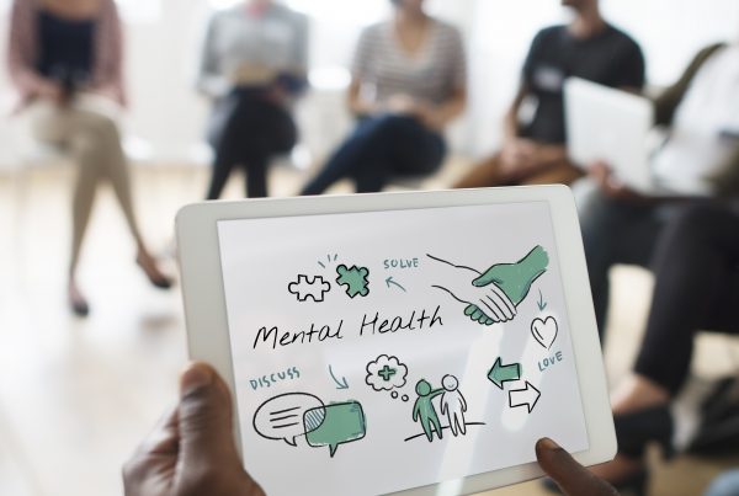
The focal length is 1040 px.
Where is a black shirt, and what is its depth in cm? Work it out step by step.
Location: (578, 63)
Edge pixels: (521, 129), (628, 37)
Size in the image = sqrt((628 - 521)**2 + (129 - 37)**2) = 141 px
Real size ~ 44.8 cm
Distance from the camera = focal length * real size / size in the image = 1040 * 44.8 / 141 = 330.4 cm
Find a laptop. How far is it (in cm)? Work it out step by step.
Location: (611, 132)
Edge pixels: (568, 79), (658, 190)
Size in the image = sqrt((658 - 568)**2 + (190 - 79)**2) = 143 px
Real size ~ 38.0 cm
Distance from the camera = focal length * real size / size in the image = 1040 * 38.0 / 143 = 276.4 cm
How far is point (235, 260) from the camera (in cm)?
158.4
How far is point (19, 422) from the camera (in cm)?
272.1
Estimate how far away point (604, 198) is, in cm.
288.0
